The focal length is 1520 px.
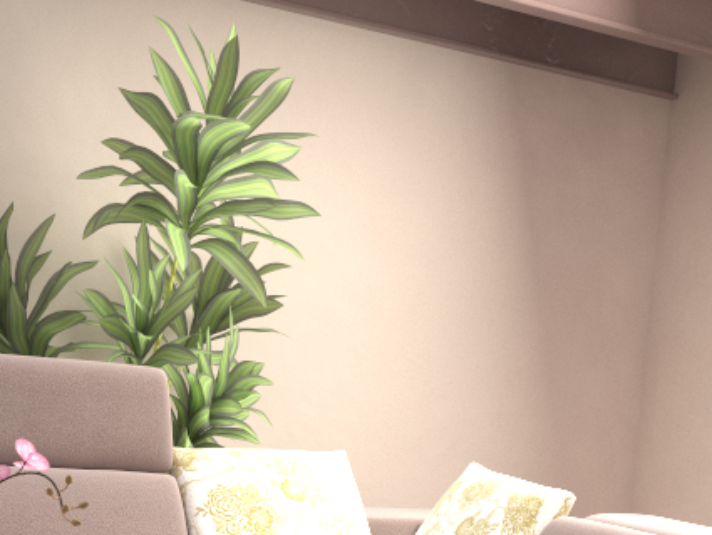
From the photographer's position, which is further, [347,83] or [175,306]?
[347,83]

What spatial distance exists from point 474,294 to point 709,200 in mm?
912

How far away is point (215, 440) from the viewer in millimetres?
4583

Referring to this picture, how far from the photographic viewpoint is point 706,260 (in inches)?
218

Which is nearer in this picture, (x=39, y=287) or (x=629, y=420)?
(x=39, y=287)

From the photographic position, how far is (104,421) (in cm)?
385

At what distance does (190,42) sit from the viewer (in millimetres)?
4994

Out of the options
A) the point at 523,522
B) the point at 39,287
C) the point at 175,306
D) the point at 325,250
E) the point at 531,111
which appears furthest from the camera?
the point at 531,111

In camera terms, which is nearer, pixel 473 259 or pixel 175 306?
pixel 175 306

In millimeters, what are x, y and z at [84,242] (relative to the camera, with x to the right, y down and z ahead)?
(-789, -52, 4823)

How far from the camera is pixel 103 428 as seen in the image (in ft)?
12.6

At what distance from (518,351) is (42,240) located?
1.81 metres

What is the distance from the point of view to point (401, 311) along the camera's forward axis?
530cm

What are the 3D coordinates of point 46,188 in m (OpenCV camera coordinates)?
(-0.88, -0.20, 4.77)

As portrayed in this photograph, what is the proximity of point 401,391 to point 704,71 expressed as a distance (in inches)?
62.5

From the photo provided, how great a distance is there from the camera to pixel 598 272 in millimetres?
5679

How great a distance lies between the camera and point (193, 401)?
14.4 feet

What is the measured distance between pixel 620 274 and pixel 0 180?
221 cm

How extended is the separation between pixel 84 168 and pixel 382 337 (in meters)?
1.08

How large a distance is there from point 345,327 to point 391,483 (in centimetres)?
54

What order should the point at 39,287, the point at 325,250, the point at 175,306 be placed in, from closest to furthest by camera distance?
the point at 175,306
the point at 39,287
the point at 325,250

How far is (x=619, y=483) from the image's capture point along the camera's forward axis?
5.72 m

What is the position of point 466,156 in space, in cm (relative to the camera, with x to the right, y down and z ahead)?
(38, -36, 543)
